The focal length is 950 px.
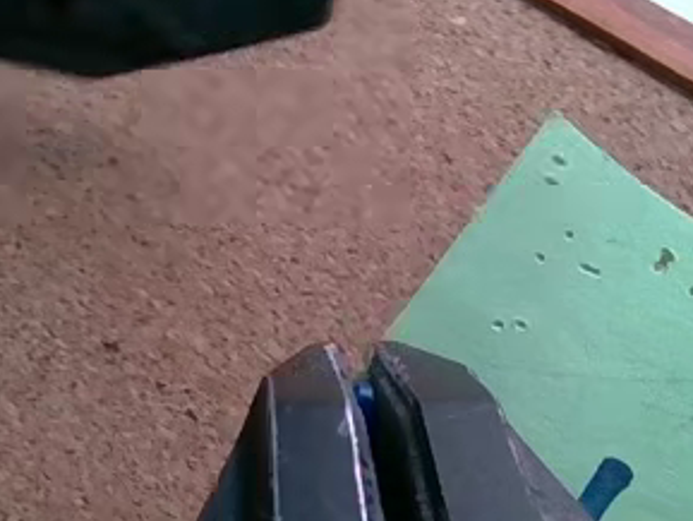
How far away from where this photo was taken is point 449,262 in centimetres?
19.3

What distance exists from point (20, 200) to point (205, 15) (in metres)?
0.089

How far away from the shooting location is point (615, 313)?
0.616 feet

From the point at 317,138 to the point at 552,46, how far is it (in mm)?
64

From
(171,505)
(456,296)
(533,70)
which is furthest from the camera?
(533,70)

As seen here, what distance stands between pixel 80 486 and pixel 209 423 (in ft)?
0.083

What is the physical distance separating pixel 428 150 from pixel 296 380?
0.132m

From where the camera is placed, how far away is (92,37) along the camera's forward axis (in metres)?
0.120

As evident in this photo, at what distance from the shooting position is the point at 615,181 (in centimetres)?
20.9

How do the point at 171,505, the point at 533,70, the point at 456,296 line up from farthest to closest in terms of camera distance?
the point at 533,70
the point at 456,296
the point at 171,505

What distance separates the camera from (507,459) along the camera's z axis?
0.075m

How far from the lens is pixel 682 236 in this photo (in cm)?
20.1

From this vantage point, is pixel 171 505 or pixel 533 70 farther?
pixel 533 70

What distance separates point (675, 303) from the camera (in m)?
0.190

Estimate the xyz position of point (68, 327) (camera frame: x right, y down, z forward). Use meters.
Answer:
(-0.054, 0.013, 0.176)

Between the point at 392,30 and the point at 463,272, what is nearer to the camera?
the point at 463,272

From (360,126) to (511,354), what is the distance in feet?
0.213

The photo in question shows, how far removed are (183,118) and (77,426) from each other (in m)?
0.079

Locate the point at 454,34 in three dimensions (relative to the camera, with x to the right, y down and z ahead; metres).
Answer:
(0.025, -0.054, 0.235)

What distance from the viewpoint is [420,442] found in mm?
77

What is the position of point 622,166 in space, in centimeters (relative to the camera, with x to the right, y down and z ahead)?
(5.9, -2.0, 21.1)

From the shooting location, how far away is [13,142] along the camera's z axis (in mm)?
205
